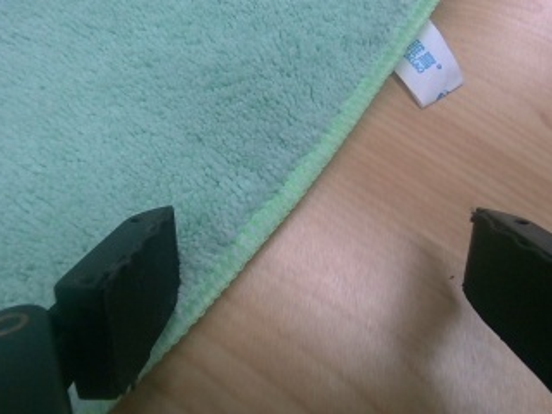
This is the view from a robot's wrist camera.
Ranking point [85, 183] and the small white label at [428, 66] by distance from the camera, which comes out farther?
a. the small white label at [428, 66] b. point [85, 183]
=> a.
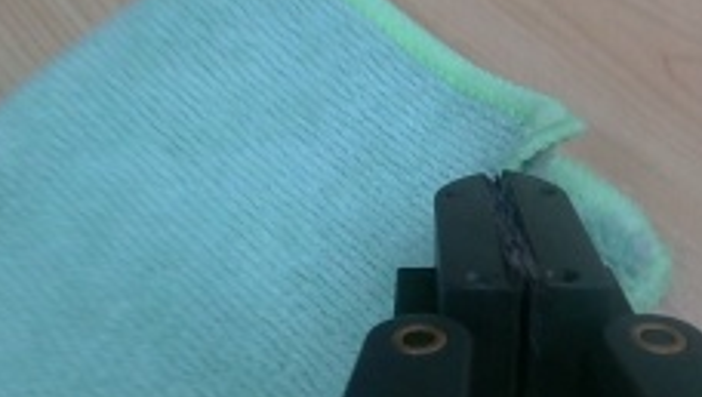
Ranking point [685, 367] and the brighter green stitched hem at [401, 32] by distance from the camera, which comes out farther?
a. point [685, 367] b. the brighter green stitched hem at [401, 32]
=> b.
